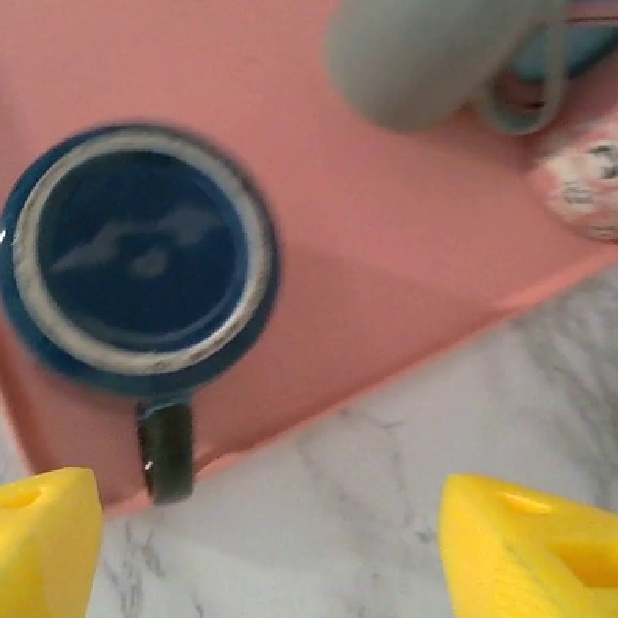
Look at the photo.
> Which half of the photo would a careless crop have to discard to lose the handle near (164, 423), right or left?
left
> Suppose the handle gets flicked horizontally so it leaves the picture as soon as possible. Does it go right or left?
left
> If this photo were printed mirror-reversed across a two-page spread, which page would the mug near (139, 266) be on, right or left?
right
